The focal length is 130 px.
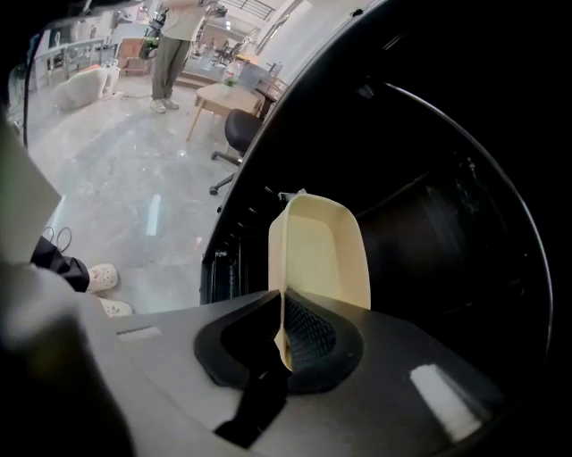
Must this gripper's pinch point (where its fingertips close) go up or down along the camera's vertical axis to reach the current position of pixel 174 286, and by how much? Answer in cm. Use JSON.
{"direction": "down", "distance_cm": 24.6}

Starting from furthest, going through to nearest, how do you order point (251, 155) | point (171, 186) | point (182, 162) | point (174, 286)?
point (182, 162) → point (171, 186) → point (174, 286) → point (251, 155)

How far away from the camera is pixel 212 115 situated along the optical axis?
126.1 centimetres

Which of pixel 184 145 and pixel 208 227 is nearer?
pixel 208 227

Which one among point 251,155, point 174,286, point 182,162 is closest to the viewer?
point 251,155

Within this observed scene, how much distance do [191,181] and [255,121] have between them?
1.974 ft

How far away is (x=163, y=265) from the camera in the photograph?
1.701ft

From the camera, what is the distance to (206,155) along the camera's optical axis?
3.153 ft

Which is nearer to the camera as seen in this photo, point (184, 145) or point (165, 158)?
point (165, 158)

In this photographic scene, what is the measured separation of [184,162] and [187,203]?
37.6 cm

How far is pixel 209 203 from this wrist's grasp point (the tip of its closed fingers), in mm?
876

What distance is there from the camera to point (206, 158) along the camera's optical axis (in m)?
0.947

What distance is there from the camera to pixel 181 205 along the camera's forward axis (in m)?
0.698

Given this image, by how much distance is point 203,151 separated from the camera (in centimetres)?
96.5

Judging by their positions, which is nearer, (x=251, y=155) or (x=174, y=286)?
(x=251, y=155)

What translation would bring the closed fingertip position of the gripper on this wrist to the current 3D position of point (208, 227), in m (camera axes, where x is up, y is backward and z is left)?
(0.038, -0.638, 0.445)

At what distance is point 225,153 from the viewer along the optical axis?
1.072 meters

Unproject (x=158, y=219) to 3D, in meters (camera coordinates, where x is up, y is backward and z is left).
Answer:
(0.031, -0.588, 0.695)

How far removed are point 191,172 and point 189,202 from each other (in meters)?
0.261

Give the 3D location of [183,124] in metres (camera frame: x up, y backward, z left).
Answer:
(0.983, -0.957, 0.988)

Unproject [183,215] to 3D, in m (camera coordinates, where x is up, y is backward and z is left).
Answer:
(0.053, -0.684, 0.590)

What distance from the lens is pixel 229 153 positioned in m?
1.091

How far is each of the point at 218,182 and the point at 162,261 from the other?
25.49 inches

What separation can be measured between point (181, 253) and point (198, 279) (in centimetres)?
16.6

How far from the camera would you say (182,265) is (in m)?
0.575

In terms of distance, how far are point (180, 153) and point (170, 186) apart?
1.175 ft
